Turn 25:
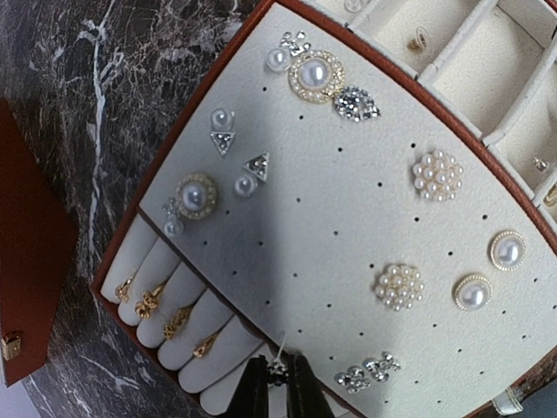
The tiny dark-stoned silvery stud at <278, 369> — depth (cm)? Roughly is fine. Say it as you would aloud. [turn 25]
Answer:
nine centimetres
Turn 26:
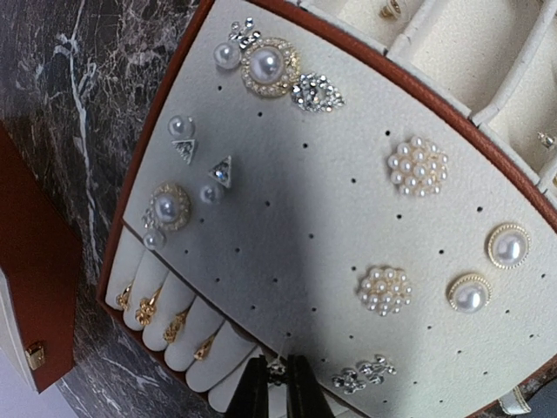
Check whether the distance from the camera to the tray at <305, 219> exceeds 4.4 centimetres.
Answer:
yes
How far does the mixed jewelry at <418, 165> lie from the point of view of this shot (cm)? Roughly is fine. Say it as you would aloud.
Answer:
six centimetres
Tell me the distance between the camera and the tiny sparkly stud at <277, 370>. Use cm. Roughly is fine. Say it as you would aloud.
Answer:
nine centimetres
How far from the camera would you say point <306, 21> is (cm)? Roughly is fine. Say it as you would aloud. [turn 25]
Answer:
seven centimetres
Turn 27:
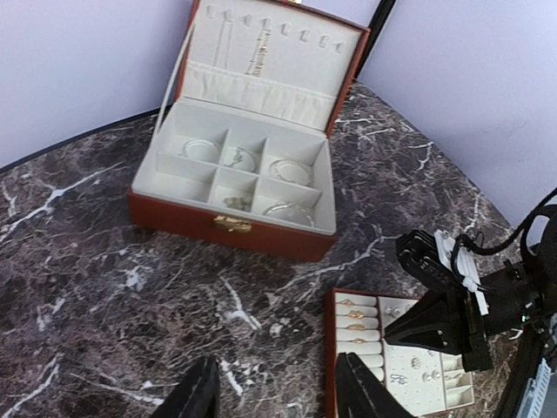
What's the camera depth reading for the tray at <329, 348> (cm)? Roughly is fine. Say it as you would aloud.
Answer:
twenty-nine centimetres
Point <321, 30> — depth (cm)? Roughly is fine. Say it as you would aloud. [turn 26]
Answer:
six centimetres
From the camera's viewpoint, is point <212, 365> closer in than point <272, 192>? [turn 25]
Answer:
no
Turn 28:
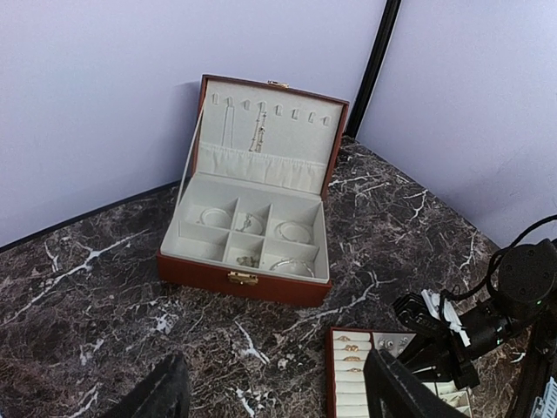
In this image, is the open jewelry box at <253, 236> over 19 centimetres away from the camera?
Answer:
yes
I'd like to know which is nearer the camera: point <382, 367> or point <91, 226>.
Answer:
point <382, 367>
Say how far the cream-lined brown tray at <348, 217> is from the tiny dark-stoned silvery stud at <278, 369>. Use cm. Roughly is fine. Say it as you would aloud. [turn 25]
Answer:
five centimetres
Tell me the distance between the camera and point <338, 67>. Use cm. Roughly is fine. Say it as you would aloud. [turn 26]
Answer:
six centimetres
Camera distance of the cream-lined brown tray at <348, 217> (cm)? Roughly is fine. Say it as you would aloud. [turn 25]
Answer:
eight centimetres
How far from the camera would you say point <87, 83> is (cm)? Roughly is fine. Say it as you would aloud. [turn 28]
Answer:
thirty-five centimetres
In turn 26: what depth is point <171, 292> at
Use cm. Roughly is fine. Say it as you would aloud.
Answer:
eleven centimetres
